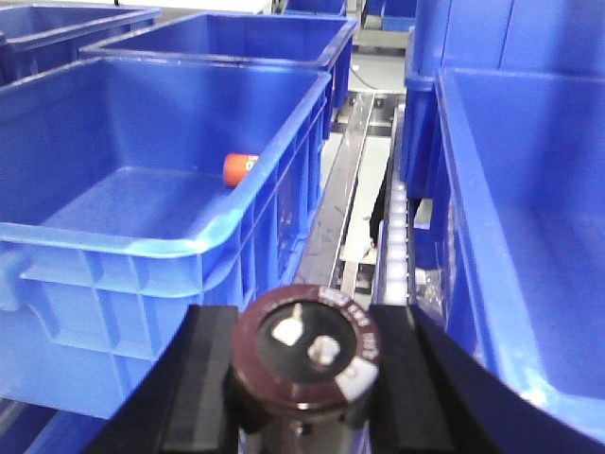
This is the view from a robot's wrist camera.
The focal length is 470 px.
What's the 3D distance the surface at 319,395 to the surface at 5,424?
About 40.0 cm, straight-line.
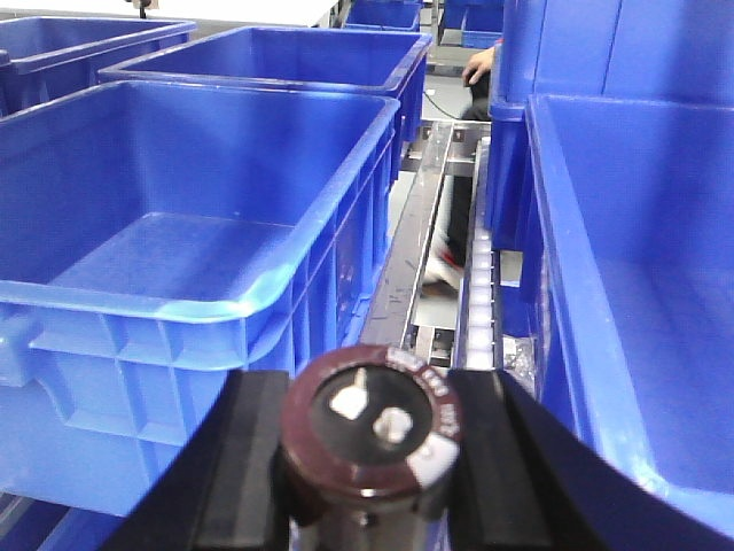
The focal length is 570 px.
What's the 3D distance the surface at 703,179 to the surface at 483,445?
About 57.0 cm, straight-line.
